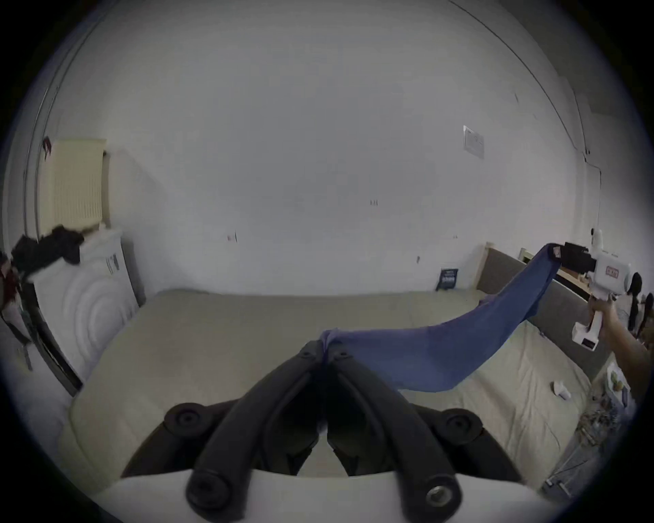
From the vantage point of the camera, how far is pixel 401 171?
0.823m

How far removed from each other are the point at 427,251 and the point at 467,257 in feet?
1.317

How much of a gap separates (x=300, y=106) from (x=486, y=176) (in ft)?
3.980

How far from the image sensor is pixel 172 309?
629mm

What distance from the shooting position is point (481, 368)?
0.485m

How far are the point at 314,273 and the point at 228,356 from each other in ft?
1.786

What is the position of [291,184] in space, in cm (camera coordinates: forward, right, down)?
(76.5, -15.4, -32.8)

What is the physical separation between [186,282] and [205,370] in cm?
58.0

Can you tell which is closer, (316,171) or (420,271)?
(316,171)

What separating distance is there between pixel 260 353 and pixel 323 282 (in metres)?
0.490

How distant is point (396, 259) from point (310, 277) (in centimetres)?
46.2

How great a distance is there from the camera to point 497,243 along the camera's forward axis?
3.723 ft

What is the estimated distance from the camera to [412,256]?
1006 millimetres

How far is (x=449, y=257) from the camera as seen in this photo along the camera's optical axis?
107.1 cm

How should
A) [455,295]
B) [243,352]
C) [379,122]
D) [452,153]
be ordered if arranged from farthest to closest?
[455,295] → [452,153] → [379,122] → [243,352]

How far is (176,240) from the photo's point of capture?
74.0 cm

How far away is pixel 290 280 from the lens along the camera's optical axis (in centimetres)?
91.3

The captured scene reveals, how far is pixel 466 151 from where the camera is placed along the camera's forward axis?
834 mm

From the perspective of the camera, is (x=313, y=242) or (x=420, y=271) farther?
(x=420, y=271)

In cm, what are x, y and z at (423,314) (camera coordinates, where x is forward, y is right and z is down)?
(82.3, 45.7, 24.6)

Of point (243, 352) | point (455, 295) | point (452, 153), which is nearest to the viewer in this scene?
point (243, 352)

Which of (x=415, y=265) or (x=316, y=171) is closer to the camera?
(x=316, y=171)

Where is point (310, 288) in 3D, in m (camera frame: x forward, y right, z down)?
(0.949, -0.082, 0.130)
